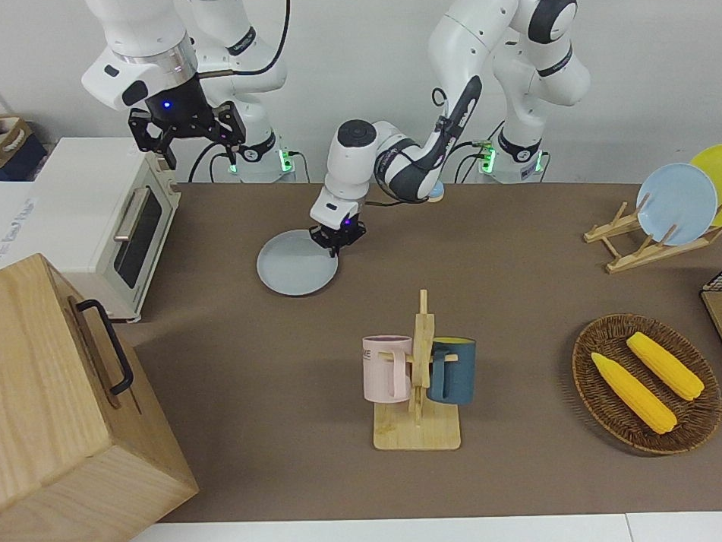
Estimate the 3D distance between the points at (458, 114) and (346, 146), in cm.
21.0
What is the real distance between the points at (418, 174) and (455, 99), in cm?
14.7
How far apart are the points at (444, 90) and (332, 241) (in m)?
0.40
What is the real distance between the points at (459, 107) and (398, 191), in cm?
18.6
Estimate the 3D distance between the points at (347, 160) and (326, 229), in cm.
21.9
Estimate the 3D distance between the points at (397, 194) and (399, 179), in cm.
3.3
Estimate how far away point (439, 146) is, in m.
0.85
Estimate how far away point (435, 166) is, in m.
0.88
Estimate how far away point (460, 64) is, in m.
0.82
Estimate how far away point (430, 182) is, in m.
0.89
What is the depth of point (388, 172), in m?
0.88
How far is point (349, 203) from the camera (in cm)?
91.2
